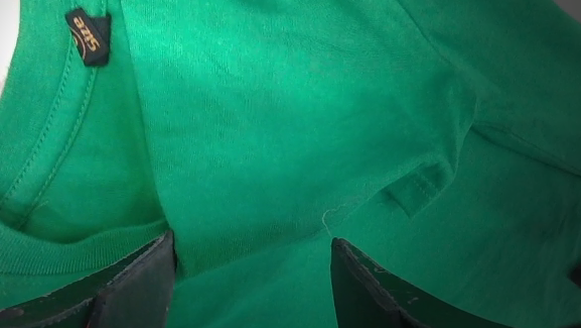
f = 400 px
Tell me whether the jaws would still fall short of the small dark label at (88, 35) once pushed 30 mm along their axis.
yes
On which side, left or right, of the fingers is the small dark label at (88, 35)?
left
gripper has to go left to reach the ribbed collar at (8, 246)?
yes
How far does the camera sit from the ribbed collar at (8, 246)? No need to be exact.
about 131 mm
